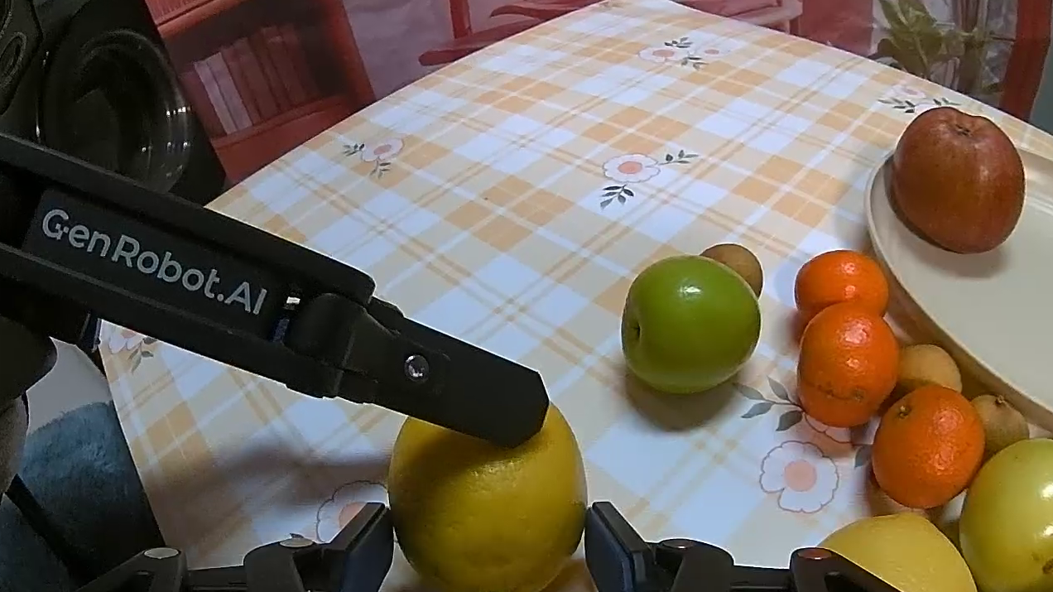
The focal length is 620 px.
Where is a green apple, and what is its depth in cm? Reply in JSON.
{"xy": [689, 312], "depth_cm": 18.3}
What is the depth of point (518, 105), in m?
0.392
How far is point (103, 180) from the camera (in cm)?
6.8
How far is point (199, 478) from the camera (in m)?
0.234
